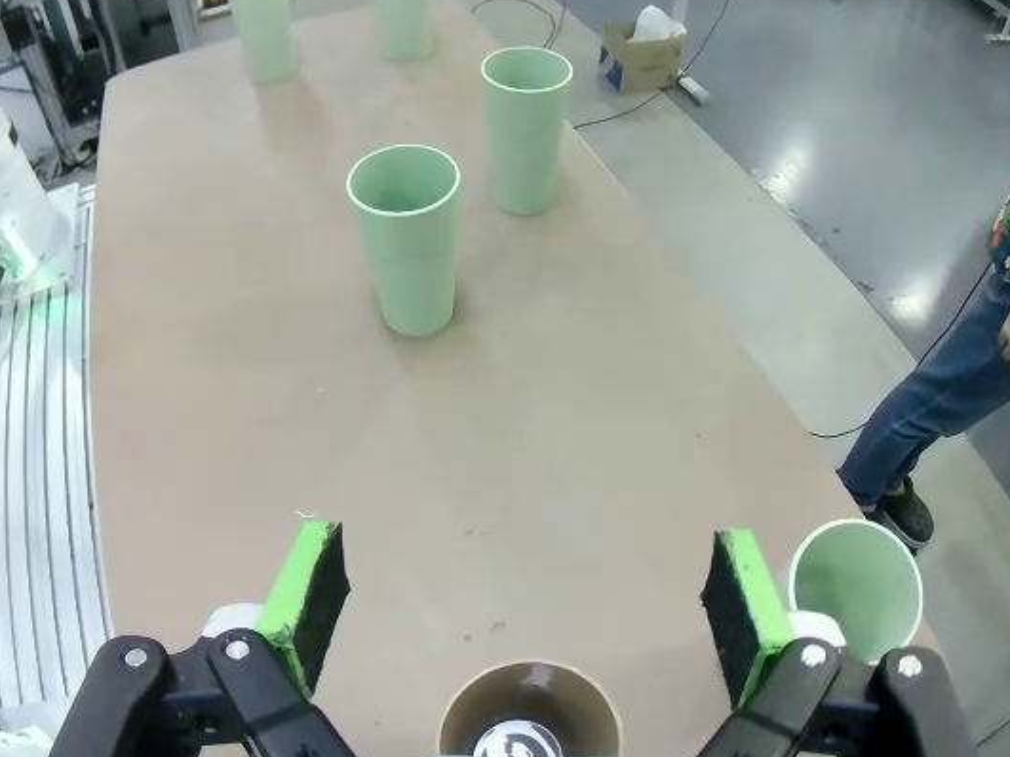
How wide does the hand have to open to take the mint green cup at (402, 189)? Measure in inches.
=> ~2.8 inches.
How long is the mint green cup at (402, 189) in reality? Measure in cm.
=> ~16.8 centimetres.
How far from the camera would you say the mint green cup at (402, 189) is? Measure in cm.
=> ~56.7 centimetres.
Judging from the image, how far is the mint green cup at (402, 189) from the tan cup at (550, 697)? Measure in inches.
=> ~16.2 inches.
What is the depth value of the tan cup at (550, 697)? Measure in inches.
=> ~12.1 inches.
